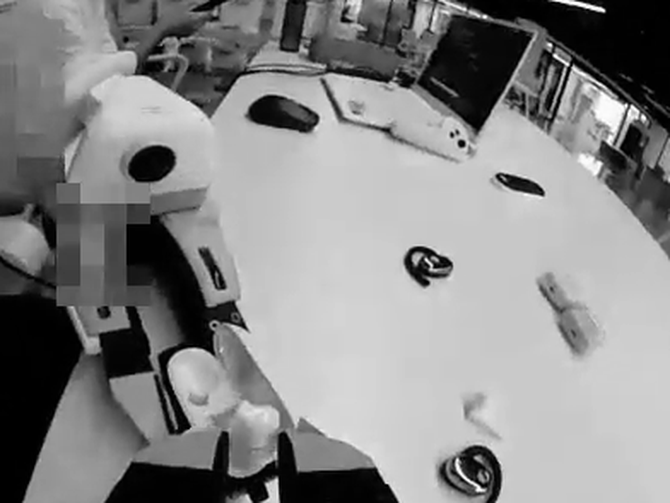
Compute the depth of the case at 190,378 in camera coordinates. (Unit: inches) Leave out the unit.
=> 5.4
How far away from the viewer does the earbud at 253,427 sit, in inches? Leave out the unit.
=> 4.4
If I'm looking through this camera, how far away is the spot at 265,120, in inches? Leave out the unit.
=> 18.4
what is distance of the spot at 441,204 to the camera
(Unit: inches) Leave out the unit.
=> 16.2
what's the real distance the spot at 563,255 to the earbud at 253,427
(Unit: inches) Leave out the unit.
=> 18.1
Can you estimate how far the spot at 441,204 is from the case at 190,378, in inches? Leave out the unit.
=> 13.7
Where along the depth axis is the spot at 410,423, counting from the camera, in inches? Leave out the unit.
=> 7.5
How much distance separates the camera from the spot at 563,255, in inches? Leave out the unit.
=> 16.4
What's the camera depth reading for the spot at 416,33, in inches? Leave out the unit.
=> 214.0
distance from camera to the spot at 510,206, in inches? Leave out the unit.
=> 18.8
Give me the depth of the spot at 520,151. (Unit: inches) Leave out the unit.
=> 30.4
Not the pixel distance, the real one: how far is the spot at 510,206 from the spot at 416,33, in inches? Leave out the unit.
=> 249.6
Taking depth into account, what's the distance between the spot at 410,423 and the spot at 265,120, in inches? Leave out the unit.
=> 16.3
